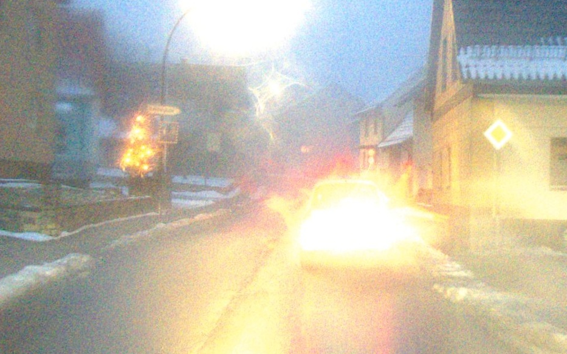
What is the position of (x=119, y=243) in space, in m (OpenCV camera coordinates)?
(-3.55, 1.37, 21.86)

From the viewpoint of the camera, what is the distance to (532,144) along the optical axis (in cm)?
1857

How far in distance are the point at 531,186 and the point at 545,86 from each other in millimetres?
1853

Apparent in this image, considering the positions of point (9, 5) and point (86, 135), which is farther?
point (86, 135)

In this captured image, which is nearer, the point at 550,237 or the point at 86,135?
the point at 550,237

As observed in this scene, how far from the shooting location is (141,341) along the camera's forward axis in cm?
915

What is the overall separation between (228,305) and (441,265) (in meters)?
4.95

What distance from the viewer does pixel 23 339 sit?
9469 millimetres

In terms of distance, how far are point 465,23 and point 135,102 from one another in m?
17.7

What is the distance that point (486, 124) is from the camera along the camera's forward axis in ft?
59.7

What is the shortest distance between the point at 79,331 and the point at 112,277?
18.6 ft

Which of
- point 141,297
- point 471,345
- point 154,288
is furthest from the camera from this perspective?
point 154,288

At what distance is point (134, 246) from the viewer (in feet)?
71.1

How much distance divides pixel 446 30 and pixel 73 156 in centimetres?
3553

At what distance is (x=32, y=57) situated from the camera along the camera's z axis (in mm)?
32691

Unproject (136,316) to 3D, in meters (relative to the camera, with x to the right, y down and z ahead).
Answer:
(-1.60, 1.46, 10.97)

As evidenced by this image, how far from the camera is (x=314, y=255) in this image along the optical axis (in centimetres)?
1603

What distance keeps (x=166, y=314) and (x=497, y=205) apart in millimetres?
9383

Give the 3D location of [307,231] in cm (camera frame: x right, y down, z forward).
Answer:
(40, 85, 1604)

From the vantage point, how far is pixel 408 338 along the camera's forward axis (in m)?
9.09

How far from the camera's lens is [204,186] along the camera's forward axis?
56.7m

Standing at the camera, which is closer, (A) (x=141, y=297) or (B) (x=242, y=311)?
(B) (x=242, y=311)

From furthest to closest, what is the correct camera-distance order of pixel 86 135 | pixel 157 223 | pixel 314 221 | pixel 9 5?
pixel 86 135
pixel 9 5
pixel 157 223
pixel 314 221
